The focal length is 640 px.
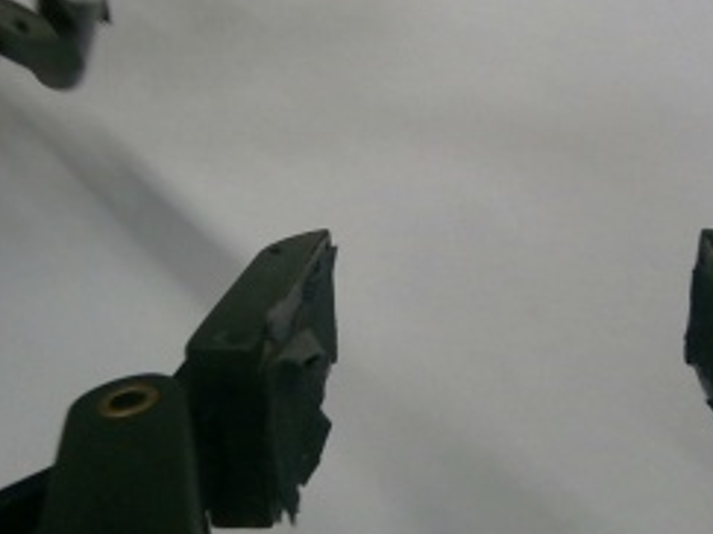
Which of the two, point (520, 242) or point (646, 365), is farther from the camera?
point (520, 242)

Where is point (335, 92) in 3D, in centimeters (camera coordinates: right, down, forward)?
(-0.8, -7.4, 27.2)

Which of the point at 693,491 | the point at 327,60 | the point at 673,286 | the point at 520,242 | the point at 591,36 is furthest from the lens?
the point at 327,60

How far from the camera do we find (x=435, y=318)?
0.21 m

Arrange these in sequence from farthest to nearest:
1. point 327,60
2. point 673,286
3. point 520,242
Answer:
point 327,60 > point 520,242 > point 673,286

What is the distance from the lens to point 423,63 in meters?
0.27

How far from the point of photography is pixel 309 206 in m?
0.25

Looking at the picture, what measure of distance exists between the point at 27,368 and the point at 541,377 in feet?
0.59

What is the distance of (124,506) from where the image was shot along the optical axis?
0.188 ft

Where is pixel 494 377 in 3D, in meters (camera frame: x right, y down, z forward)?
(0.044, 0.035, 0.200)

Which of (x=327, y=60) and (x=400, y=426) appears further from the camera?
(x=327, y=60)

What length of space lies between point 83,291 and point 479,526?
16.8 centimetres

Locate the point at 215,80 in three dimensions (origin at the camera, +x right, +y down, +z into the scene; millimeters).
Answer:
(-61, -82, 291)

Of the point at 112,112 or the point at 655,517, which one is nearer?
the point at 655,517

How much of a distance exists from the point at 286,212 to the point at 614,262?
123 mm

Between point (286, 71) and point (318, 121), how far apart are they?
35 mm

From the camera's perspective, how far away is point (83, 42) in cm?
20.6

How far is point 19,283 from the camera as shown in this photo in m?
0.27

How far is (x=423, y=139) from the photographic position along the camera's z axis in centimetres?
24.9

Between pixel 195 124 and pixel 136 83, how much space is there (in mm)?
43

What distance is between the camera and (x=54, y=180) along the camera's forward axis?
0.936 feet

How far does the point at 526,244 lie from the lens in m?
0.22

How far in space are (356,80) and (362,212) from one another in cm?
6.7
